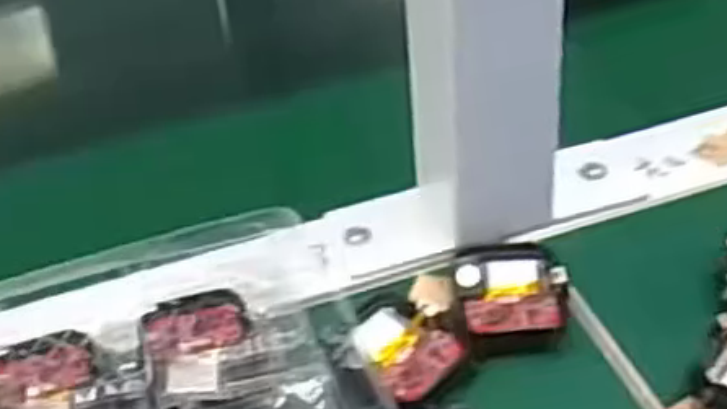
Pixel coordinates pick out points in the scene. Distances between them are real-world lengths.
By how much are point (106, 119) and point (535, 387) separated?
47.7 centimetres

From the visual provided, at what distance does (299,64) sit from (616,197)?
0.40m

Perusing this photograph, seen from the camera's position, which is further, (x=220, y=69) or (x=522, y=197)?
(x=220, y=69)

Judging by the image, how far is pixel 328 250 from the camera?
40.3 cm

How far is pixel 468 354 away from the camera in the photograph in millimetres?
355

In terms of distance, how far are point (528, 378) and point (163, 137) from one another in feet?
1.54

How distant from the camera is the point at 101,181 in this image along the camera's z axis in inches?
29.24

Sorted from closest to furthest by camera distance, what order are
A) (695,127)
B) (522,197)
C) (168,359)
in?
1. (168,359)
2. (522,197)
3. (695,127)

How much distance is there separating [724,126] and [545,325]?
0.461 ft

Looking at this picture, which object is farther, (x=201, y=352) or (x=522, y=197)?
(x=522, y=197)

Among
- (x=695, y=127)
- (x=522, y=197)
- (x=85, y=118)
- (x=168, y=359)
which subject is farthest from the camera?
(x=85, y=118)

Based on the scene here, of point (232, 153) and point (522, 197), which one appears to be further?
point (232, 153)

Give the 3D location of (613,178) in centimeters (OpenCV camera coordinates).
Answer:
(9.8, -1.1, 42.4)

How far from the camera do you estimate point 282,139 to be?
0.79m

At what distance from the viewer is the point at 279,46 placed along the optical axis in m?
0.77

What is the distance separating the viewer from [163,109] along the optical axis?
2.491ft

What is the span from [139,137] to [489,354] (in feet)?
1.50

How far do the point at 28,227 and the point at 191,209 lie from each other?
122mm

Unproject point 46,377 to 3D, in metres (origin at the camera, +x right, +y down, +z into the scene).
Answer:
(-0.102, 0.056, 0.334)

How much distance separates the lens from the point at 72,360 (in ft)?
1.11

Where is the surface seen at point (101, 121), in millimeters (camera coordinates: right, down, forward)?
(-188, -60, 739)

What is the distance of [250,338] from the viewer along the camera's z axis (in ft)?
1.15

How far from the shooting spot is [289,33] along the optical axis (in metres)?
0.77
